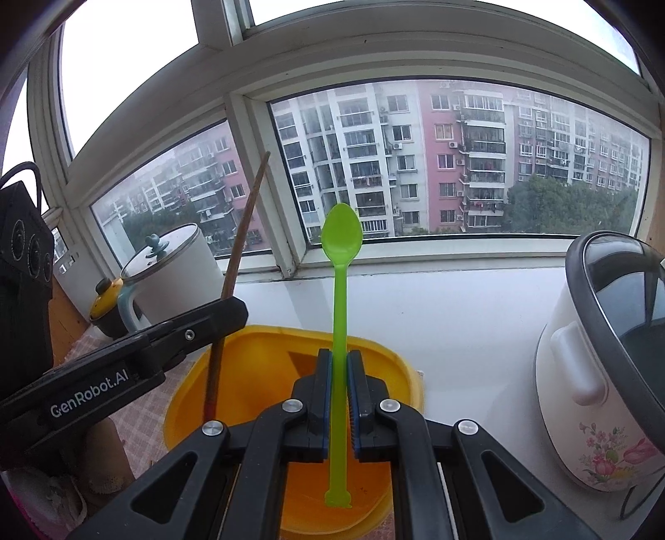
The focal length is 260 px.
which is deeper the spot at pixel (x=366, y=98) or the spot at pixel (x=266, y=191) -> The spot at pixel (x=266, y=191) sits farther back.
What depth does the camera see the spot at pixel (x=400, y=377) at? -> Close to 12.8 cm.
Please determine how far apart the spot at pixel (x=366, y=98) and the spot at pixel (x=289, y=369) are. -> I'd say 37.7 cm.
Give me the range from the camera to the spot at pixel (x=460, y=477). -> Close to 5.0 cm.
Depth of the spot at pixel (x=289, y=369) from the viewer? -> 19.2 cm.
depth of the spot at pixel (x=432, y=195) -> Close to 39.2 cm.
